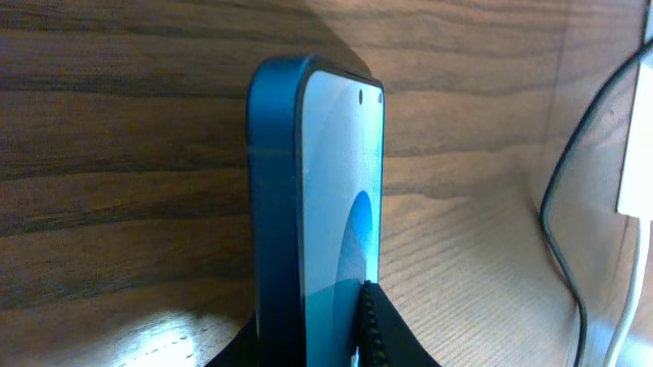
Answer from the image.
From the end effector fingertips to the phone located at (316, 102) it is 61 mm.
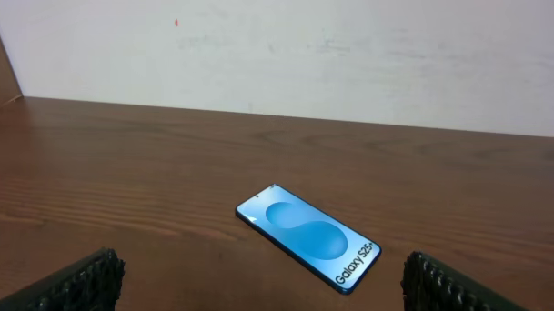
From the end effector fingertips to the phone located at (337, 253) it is 230 mm.
